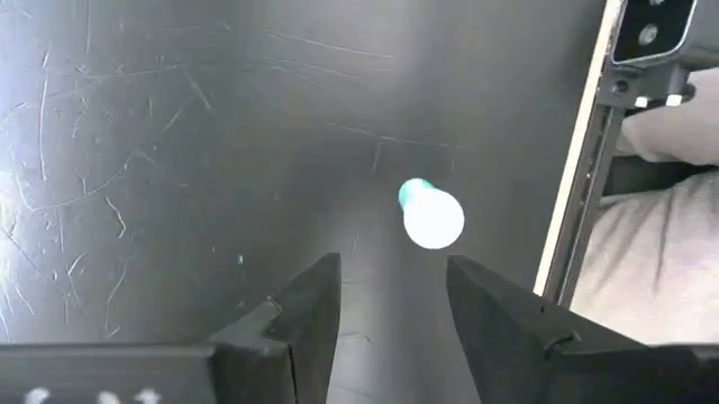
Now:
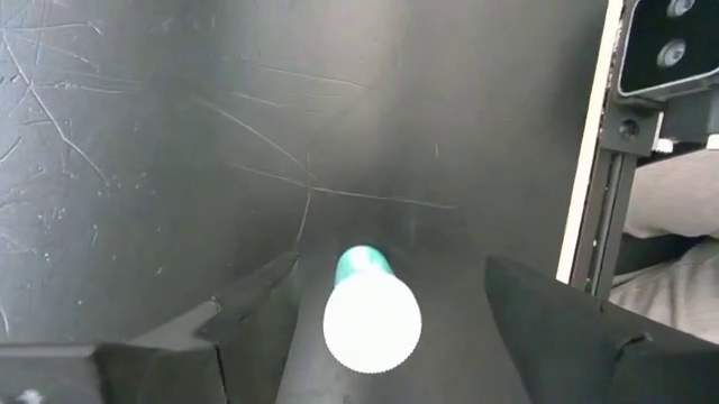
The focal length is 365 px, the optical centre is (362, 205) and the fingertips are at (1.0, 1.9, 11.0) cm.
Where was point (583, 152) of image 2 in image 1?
[583, 105]
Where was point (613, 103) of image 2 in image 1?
[608, 69]
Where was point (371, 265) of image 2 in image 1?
[426, 189]
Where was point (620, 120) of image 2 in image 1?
[614, 81]
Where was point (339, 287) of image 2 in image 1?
[407, 207]
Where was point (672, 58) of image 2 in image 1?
[648, 38]
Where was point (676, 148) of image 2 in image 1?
[649, 104]
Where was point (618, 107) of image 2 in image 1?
[612, 71]
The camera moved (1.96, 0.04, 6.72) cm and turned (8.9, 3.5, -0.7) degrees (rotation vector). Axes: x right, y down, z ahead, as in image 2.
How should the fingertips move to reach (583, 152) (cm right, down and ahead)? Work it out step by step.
Match in image 1: (583, 105)
Lens distortion: small
With the camera's turn undone = (583, 105) rotated by (-8.9, -3.5, 0.7) degrees = (549, 169)
Shift in x = 549 - 583 = -34 px
Pixels from centre = 549 - 362 = 187 px
Depth = (focal length × move right - pixels from centre × move ahead) / shift = (365 × 1.96 - 187 × 6.72) / (-34) = (715.4 - 1256.64) / (-34) = -541.24 / (-34) = 15.9 cm
Right of the camera = (x - centre x) × depth / focal length = (583 - 362) × 15.9 / 365 = 9.6 cm
Down from the camera = (y - centre y) × depth / focal length = (152 - 205) × 15.9 / 365 = -2.3 cm
Offset = (right, down, depth) - fingertips = (9.6, -2.3, 15.9) - (1.0, 1.9, 11.0) = (8.6, -4.2, 4.9) cm
Is that point where the fingertips would close? no
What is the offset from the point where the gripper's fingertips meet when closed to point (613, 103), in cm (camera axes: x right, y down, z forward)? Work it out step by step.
Match in image 1: (608, 69)
Lens distortion: small
With the camera's turn undone = (608, 69) rotated by (-8.9, -3.5, 0.7) degrees = (569, 137)
Shift in x = 569 - 613 = -44 px
Pixels from centre = 569 - 362 = 207 px
Depth = (focal length × move right - pixels from centre × move ahead) / shift = (365 × 1.96 - 207 × 6.72) / (-44) = (715.4 - 1391.04) / (-44) = -675.64 / (-44) = 15.4 cm
Right of the camera ≈ 10.8 cm
Down from the camera ≈ -4.3 cm
Offset = (right, down, depth) - fingertips = (10.8, -4.3, 15.4) - (1.0, 1.9, 11.0) = (9.8, -6.2, 4.4) cm
Is that point where the fingertips would close? no
